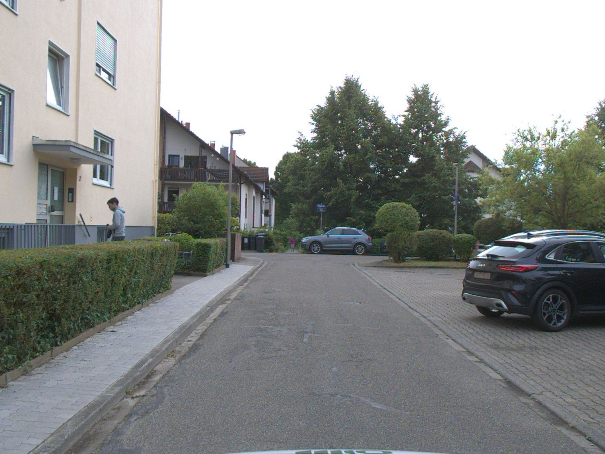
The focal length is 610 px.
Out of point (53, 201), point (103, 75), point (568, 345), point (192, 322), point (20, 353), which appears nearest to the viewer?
point (20, 353)

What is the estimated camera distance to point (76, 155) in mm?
13111

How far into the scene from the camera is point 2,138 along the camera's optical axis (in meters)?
11.8

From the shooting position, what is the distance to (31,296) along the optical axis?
18.3 ft

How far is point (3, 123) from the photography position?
37.5 feet

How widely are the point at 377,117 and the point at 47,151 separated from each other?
30498 mm

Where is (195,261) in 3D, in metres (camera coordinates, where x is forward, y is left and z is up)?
(17.18, 3.00, -0.93)

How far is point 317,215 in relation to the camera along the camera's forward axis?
146 feet

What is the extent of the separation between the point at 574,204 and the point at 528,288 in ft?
63.8

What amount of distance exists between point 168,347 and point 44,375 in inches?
69.3

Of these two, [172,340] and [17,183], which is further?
[17,183]

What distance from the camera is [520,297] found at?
31.0ft

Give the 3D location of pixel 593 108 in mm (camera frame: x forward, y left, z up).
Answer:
(42425, -20349, 7925)

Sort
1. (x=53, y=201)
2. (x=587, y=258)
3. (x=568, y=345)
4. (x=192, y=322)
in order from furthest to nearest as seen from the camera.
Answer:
(x=53, y=201) > (x=587, y=258) > (x=192, y=322) > (x=568, y=345)

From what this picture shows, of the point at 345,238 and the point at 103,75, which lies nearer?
the point at 103,75

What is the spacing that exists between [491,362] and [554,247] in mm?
3348

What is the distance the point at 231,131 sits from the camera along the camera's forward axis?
827 inches

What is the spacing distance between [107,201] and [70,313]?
37.2 ft

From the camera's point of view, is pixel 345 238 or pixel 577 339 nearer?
pixel 577 339

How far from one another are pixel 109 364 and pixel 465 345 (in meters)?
4.67

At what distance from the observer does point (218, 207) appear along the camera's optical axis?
70.2 ft

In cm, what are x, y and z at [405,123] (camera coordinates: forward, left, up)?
(4089, -690, 661)

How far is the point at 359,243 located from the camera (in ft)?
118
